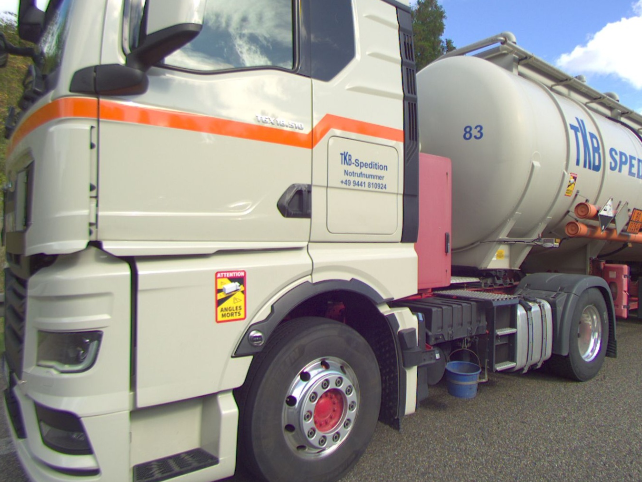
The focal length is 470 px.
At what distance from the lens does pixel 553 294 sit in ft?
15.6

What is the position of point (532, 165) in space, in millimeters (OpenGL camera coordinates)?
(2092, 716, -4560)

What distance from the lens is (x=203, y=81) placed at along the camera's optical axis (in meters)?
2.37

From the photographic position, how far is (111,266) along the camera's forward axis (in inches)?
85.1

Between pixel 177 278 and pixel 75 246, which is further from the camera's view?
pixel 177 278

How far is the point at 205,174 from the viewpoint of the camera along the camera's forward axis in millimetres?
2382

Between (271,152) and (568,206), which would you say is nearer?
(271,152)

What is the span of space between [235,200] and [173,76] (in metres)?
0.64

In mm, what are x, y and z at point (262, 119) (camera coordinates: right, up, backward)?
(-311, 626, -2556)

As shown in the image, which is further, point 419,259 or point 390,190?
point 419,259

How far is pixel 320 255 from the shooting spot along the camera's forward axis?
9.11 ft

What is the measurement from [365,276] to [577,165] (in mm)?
3498

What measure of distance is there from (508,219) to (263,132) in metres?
3.21

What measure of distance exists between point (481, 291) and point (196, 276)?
3.58 metres

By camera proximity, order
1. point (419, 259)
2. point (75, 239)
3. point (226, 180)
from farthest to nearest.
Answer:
1. point (419, 259)
2. point (226, 180)
3. point (75, 239)

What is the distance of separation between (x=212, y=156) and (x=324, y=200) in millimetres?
725

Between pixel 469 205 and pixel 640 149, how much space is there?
10.8 ft

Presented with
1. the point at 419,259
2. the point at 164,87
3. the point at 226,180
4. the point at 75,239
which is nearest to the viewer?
the point at 75,239

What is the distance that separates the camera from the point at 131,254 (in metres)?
2.20

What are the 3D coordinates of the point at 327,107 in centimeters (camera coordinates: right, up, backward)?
(4, 76, -281)

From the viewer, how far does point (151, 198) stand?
2253mm

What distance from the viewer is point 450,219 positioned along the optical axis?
494cm

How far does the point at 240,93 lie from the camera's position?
8.13ft
